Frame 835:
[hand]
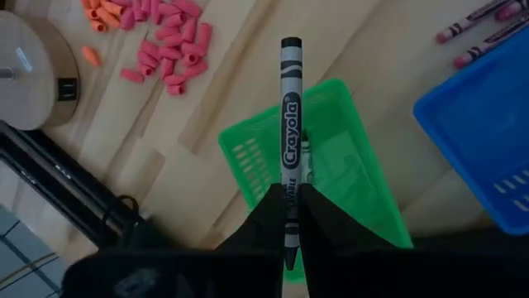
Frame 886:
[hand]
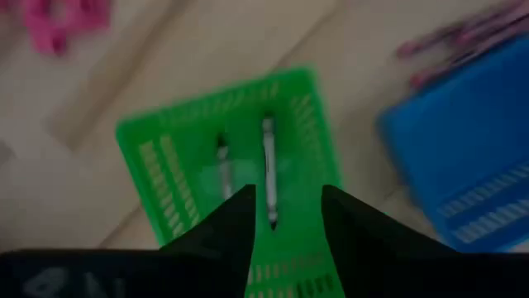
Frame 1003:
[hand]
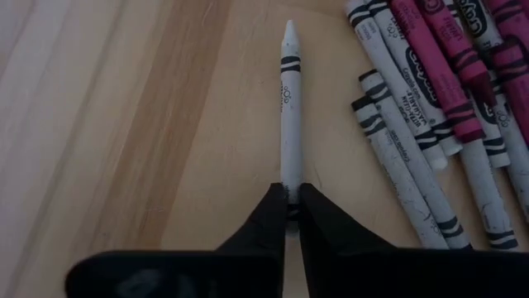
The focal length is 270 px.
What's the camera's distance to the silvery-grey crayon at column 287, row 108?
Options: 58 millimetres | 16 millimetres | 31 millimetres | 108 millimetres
108 millimetres
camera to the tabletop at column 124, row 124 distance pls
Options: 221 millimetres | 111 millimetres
111 millimetres
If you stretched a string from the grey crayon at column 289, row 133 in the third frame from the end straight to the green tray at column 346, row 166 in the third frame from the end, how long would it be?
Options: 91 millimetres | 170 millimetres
170 millimetres
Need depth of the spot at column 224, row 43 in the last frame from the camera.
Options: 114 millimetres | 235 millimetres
114 millimetres
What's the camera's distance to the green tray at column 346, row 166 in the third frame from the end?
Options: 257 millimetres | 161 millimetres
257 millimetres
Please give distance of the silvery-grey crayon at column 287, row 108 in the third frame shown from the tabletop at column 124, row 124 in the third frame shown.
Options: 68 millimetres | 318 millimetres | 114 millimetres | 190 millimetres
68 millimetres
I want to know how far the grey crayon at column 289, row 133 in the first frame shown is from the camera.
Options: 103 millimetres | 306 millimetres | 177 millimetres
103 millimetres
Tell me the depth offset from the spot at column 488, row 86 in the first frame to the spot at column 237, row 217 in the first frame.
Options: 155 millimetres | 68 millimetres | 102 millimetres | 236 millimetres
102 millimetres
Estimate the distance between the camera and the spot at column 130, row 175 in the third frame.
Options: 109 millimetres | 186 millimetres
109 millimetres
